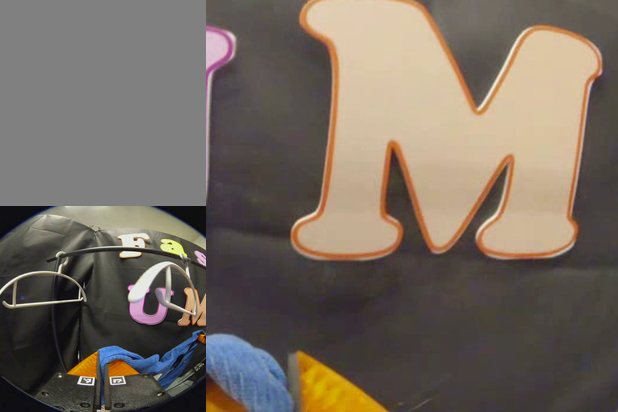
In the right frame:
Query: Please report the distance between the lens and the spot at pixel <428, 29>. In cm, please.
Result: The camera is 32.2 cm from the spot at pixel <428, 29>.
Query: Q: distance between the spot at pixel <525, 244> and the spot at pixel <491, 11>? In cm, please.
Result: About 29.0 cm.
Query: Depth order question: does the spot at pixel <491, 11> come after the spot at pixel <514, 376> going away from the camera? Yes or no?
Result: no
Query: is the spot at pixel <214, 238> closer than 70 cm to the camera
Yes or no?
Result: yes
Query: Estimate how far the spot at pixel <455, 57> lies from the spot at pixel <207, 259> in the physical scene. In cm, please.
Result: They're about 34.9 cm apart.
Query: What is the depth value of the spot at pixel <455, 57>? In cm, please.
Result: 35.6 cm from the camera.
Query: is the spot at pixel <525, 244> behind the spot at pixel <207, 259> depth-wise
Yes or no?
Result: yes
